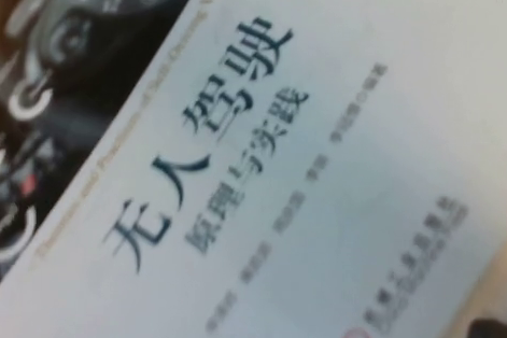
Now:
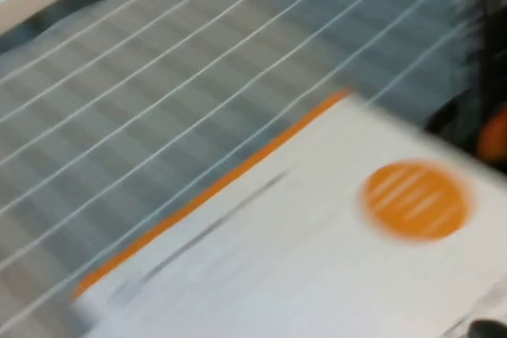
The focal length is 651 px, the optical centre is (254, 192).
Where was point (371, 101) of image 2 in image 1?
out of view
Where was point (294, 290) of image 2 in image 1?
[77, 229]
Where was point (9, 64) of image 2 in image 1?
out of view
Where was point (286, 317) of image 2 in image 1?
[70, 276]
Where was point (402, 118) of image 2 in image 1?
out of view
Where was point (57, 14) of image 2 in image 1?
out of view
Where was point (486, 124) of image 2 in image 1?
out of view
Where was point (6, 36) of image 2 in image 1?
out of view
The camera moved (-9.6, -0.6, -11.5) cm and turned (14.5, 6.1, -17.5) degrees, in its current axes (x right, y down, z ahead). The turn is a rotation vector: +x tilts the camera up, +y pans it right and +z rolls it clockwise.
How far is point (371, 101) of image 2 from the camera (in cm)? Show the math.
In image 1: out of view, so can't triangulate
Estimated depth ≈ 50.3 cm
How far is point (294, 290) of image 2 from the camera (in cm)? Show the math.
In image 1: (77, 229)
Lens distortion: small
With the camera's turn undone = (77, 229) rotated by (-14.5, -6.1, 17.5) degrees = (-37, 331)
Shift in x = -37 − 294 = -331 px
Pixels from centre = -37 − 254 = -291 px
Depth = (focal length × move right − pixels from centre × move ahead) ÷ shift = (651 × (-9.6) − (-291) × (-11.5)) ÷ (-331) = (-6249.6 − 3346.5) ÷ (-331) = -9596.1 ÷ (-331) = 29.0 cm
